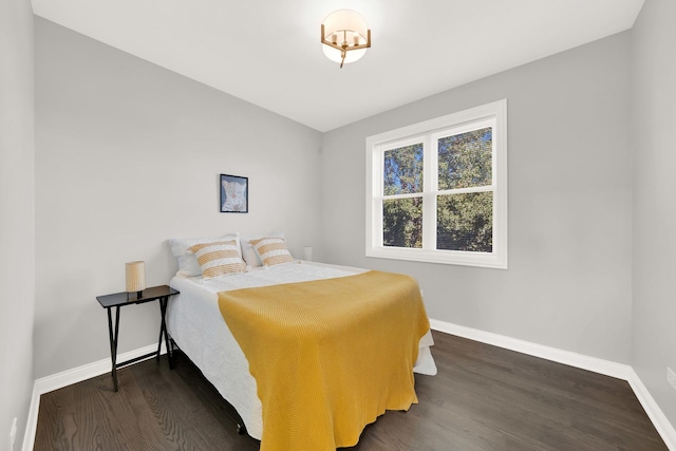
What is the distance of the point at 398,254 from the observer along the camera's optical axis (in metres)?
3.41

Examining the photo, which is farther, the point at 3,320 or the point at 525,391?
the point at 525,391

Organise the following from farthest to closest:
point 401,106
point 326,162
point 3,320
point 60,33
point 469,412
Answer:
1. point 326,162
2. point 401,106
3. point 60,33
4. point 469,412
5. point 3,320

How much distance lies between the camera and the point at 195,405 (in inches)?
70.8

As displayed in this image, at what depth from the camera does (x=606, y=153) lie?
2154mm

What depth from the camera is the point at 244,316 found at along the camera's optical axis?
1463mm

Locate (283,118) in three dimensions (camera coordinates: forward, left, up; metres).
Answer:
(3.73, 0.76, 1.50)

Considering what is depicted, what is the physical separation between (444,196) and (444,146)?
1.96 ft

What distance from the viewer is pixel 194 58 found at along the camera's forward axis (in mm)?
2451

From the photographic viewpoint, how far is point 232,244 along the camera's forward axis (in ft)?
9.27

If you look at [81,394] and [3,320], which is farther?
[81,394]

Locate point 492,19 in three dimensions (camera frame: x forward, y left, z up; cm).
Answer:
(197, -115, 153)

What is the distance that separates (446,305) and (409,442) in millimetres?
1757

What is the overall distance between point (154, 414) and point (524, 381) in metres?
2.63

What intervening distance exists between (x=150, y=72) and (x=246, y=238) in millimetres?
1855

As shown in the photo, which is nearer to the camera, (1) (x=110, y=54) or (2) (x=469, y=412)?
(2) (x=469, y=412)

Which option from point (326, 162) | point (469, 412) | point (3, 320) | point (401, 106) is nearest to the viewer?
point (3, 320)

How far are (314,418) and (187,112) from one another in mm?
2954

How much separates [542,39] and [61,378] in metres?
4.61

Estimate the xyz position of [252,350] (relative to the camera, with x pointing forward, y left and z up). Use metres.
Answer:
(1.35, 0.43, -0.63)

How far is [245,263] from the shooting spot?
9.28 ft

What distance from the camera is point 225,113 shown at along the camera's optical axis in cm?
307

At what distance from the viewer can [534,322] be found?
8.09 feet
